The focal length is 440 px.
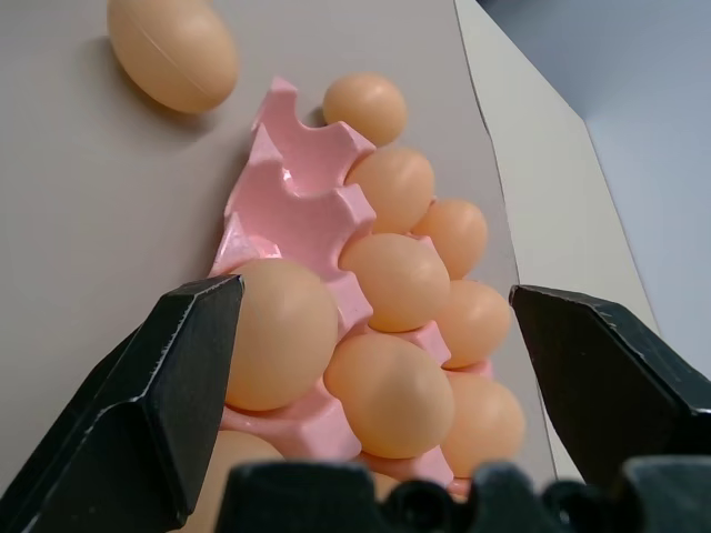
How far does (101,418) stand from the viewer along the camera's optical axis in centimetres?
5.5

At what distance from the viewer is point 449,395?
14.2 centimetres

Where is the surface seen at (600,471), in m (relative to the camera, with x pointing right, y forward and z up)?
(0.041, 0.071, -0.034)

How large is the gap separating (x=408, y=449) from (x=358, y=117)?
0.517 feet

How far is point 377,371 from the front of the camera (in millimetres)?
137

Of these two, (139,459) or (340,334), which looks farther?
(340,334)

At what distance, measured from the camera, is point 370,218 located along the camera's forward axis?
17.7cm

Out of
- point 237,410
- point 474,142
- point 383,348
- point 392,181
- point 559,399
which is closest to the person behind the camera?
point 559,399

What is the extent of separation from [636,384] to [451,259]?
150 mm

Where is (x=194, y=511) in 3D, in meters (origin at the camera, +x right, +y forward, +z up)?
(-0.027, 0.075, -0.042)

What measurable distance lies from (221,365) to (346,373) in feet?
0.188

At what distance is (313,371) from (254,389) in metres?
0.018

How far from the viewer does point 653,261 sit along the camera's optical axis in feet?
1.985

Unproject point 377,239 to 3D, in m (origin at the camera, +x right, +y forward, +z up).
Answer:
(0.010, 0.170, 0.010)

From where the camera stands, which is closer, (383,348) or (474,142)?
(383,348)

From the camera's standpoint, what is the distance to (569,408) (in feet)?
0.264

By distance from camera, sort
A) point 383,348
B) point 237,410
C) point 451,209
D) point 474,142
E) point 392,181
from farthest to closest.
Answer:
point 474,142, point 451,209, point 392,181, point 383,348, point 237,410

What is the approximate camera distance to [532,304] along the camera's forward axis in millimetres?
93

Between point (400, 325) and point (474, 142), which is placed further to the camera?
point (474, 142)

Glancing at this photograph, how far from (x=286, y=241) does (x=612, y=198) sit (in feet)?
2.204

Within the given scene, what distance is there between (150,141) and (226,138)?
0.034 metres

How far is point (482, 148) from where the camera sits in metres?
0.373

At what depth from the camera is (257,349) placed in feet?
0.358
